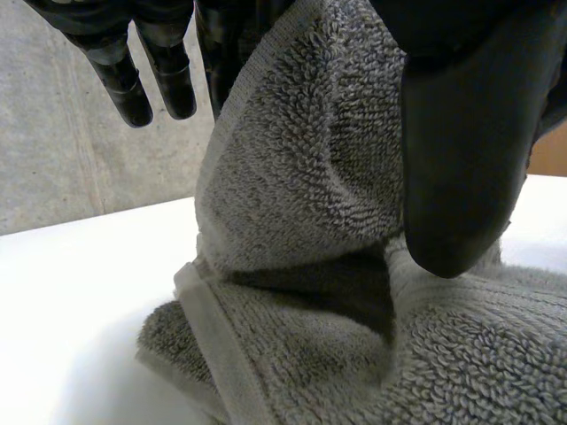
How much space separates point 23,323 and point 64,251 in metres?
0.173

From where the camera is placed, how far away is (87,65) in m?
0.553

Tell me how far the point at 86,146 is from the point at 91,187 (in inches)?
2.69

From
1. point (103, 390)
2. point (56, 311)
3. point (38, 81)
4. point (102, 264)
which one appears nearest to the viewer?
point (103, 390)

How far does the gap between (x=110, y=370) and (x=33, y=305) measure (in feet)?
0.480

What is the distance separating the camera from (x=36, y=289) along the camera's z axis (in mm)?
355

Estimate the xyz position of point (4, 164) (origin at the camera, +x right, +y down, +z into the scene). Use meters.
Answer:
(-0.420, -0.077, 0.518)

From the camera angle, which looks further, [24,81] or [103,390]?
[24,81]

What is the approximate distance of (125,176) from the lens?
2.015 feet

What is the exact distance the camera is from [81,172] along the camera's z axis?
575 millimetres

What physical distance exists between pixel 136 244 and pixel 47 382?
24.8 centimetres

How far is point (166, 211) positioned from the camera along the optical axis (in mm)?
605

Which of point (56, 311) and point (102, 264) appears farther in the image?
point (102, 264)

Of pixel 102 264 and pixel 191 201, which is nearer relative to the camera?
pixel 102 264

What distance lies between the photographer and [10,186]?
52.6 centimetres

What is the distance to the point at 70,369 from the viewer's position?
24.2 cm

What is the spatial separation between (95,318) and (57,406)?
0.328ft

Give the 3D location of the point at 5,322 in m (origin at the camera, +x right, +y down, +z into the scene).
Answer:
(-0.243, 0.094, 0.300)

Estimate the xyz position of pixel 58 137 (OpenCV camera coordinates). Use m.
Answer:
(-0.360, -0.124, 0.548)

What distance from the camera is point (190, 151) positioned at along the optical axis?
0.671m

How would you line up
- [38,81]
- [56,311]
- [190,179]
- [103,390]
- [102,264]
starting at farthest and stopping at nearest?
1. [190,179]
2. [38,81]
3. [102,264]
4. [56,311]
5. [103,390]

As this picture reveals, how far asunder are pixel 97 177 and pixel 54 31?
22.7cm

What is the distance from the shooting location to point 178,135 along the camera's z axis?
2.144 feet
